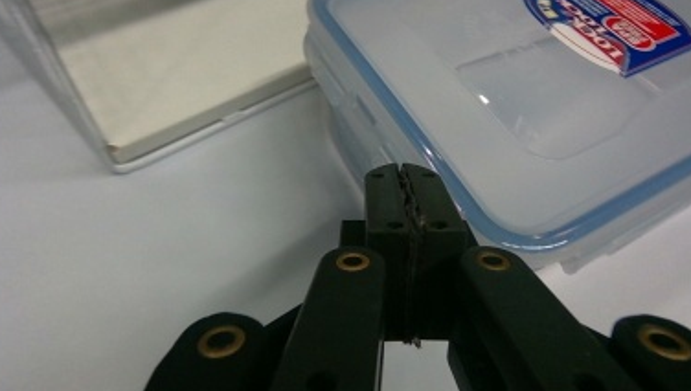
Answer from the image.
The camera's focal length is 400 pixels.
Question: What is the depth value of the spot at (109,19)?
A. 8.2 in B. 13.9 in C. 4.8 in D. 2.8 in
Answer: A

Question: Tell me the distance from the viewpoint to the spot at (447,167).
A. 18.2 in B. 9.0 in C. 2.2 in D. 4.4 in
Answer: D

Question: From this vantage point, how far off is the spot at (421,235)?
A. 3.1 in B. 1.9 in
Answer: A

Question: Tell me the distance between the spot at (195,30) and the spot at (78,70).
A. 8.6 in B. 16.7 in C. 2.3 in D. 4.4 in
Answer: C

